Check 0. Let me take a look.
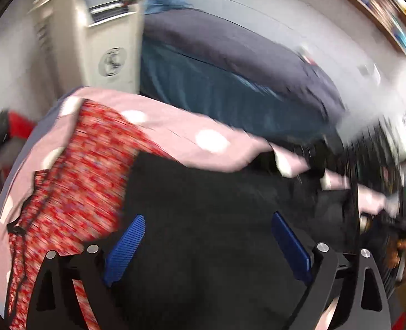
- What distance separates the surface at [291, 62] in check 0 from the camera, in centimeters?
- About 82.3 centimetres.
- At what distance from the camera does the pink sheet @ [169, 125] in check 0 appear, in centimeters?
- The depth is 35.4 centimetres.
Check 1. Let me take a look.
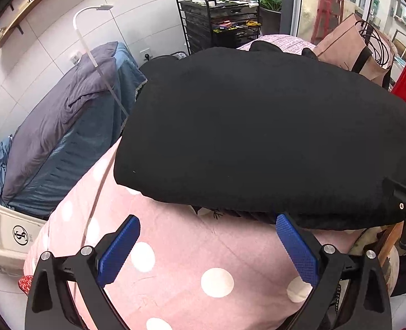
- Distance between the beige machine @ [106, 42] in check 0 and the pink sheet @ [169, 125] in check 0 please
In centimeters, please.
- Estimated: 56.0 centimetres.
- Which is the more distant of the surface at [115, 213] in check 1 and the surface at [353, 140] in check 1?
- The surface at [115, 213] in check 1 is the more distant one.
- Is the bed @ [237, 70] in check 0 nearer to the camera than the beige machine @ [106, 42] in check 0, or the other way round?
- Looks like the beige machine.
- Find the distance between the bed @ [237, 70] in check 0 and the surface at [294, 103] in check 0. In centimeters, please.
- The distance is about 37.1 centimetres.
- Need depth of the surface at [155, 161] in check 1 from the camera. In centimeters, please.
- Approximately 24.8 centimetres.
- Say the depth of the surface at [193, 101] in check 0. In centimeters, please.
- That's 118.6 centimetres.
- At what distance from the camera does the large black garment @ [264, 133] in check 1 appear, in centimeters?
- Around 19.2 centimetres.
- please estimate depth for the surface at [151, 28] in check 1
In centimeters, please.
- Somewhere near 105.7 centimetres.
